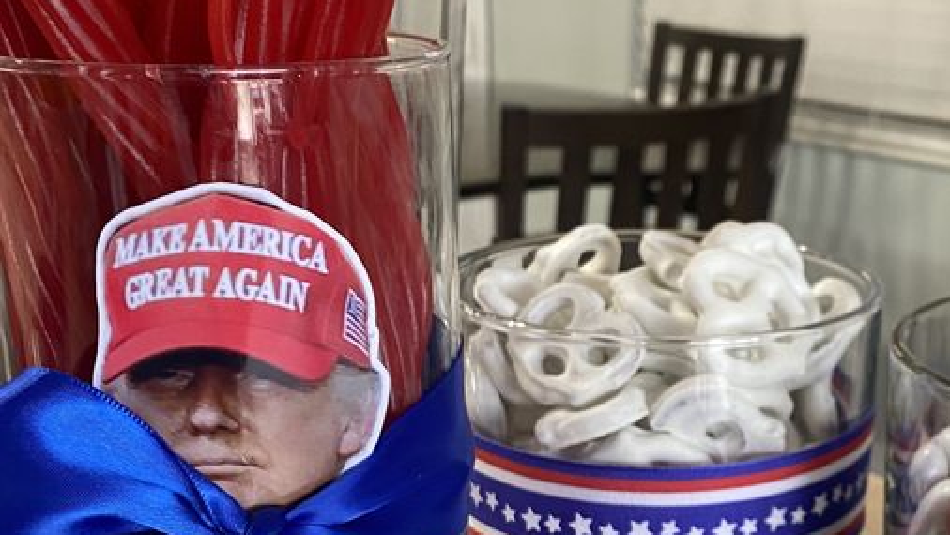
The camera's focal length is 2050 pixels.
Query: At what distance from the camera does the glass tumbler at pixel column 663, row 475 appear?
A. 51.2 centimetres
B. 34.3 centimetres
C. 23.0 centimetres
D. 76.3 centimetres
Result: A
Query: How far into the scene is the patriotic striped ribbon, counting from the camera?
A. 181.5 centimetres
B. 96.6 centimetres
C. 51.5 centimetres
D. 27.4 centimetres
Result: C
